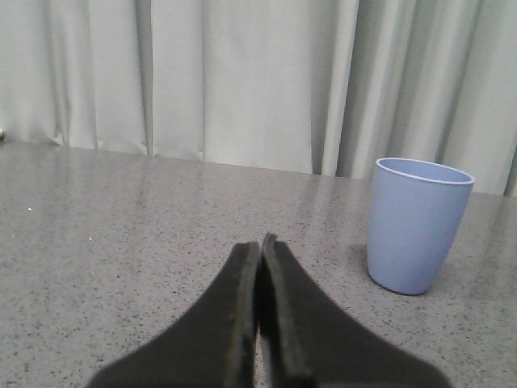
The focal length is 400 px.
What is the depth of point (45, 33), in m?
0.62
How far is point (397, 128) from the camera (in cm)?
72.0
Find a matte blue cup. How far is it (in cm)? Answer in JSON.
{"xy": [418, 197], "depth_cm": 30.4}
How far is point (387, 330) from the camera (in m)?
0.29
